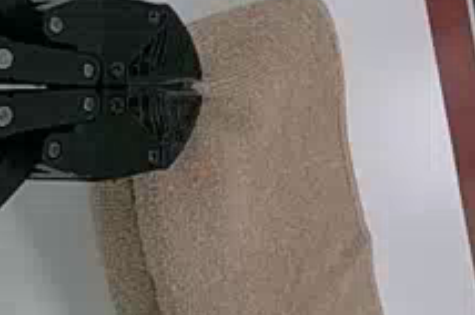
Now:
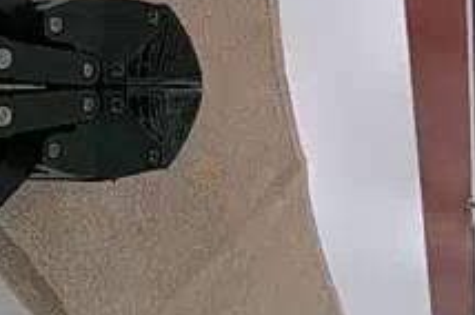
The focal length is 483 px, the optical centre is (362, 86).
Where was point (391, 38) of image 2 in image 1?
[437, 130]
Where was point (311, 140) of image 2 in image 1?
[374, 224]
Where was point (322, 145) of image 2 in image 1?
[384, 230]
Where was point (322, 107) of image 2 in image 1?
[382, 191]
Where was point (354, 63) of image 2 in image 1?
[406, 150]
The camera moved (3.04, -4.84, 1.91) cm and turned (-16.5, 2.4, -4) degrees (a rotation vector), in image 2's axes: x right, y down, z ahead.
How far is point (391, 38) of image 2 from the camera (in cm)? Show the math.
Same point in image 1: (437, 130)
Lens distortion: small
Without the rotation = (437, 130) rotated by (16.5, -2.4, 4) degrees = (419, -6)
Parallax in y = -6 - 38 = -44 px
Pixels from centre = -6 - 86 = -92 px
Depth = (focal length · move down - pixels from centre · move ahead) / parallax = (483 · (-4.84) - (-92) · 1.91) / (-44) = (-2337.72 - (-175.72)) / (-44) = -2162 / (-44) = 49.1 cm
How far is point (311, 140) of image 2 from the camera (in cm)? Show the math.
Same point in image 1: (374, 224)
Lens distortion: small
Without the rotation = (374, 224) rotated by (16.5, -2.4, 4) degrees = (349, 81)
Parallax in y = 81 - 140 = -59 px
Pixels from centre = 81 - 86 = -5 px
Depth = (focal length · move down - pixels from centre · move ahead) / parallax = (483 · (-4.84) - (-5) · 1.91) / (-59) = (-2337.72 - (-9.55)) / (-59) = -2328.17 / (-59) = 39.5 cm
